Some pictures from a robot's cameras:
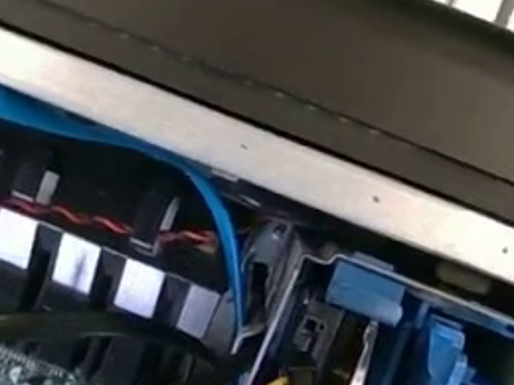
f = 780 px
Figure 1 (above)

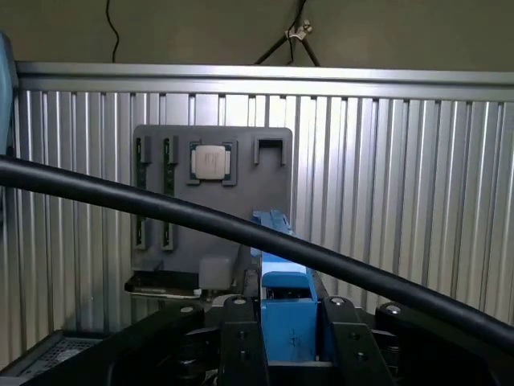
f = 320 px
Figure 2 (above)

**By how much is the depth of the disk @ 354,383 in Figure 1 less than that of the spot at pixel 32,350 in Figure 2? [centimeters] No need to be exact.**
21cm

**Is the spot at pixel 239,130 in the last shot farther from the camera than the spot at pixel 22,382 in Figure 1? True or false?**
true

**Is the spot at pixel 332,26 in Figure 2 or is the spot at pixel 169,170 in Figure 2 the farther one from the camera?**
the spot at pixel 332,26 in Figure 2

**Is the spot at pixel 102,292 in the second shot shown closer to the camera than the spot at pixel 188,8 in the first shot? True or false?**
false

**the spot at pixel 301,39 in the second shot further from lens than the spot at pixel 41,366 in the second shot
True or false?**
true

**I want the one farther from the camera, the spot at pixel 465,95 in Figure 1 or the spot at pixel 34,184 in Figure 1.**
the spot at pixel 34,184 in Figure 1

